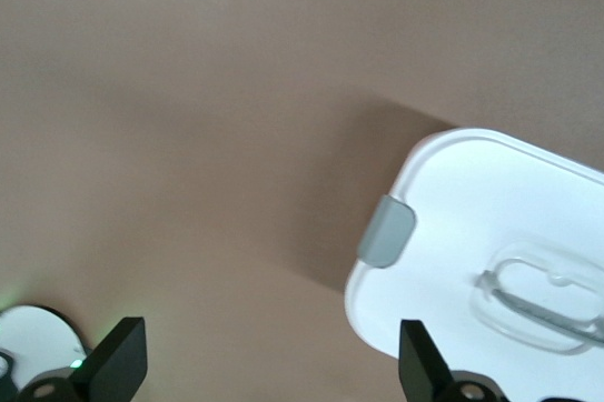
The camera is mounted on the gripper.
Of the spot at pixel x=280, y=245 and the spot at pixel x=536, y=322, the spot at pixel x=280, y=245 is lower.
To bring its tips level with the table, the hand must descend 38 centimeters.
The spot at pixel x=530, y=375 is 15 centimeters above the table.
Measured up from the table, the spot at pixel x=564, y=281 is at 15 centimeters.
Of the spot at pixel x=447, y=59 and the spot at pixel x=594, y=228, the spot at pixel x=447, y=59 is lower.
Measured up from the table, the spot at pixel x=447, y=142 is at 15 centimeters.
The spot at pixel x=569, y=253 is 15 centimeters above the table.
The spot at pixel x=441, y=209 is 16 centimeters above the table.
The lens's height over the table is 52 centimeters.
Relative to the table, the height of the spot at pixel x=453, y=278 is 16 centimeters.
